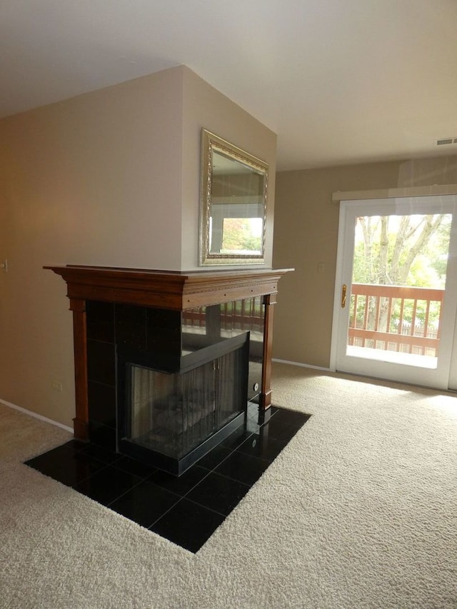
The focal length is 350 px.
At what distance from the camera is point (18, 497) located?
1.92 m

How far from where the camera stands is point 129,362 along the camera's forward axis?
7.35ft

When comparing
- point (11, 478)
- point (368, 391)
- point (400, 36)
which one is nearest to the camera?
point (400, 36)

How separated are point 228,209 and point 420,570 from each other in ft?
6.96

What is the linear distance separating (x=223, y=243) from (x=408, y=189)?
2.33 meters

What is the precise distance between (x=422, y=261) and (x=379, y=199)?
782 millimetres

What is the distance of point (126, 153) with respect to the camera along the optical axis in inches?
83.2

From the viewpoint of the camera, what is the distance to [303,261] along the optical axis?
4270 millimetres

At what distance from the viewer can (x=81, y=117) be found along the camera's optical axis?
229cm

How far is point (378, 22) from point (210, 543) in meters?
2.45

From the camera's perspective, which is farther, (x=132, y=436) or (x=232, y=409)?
(x=232, y=409)

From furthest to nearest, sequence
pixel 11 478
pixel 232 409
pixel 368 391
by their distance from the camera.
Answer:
pixel 368 391 → pixel 232 409 → pixel 11 478

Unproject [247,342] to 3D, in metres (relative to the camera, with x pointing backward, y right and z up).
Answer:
(-2.80, 0.15, -0.30)

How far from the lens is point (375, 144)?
317 cm

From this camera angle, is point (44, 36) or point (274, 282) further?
point (274, 282)

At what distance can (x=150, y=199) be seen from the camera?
6.68ft

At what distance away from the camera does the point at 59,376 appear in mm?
2660

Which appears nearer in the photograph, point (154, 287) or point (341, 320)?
point (154, 287)

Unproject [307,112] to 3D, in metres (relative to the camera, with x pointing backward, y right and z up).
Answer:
(-2.51, 0.56, 1.36)

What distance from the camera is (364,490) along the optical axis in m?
2.06

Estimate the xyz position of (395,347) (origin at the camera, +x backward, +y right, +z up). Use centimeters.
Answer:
(-390, 183, -47)

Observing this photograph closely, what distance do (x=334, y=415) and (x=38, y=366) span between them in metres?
2.45

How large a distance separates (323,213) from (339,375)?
1.87 meters
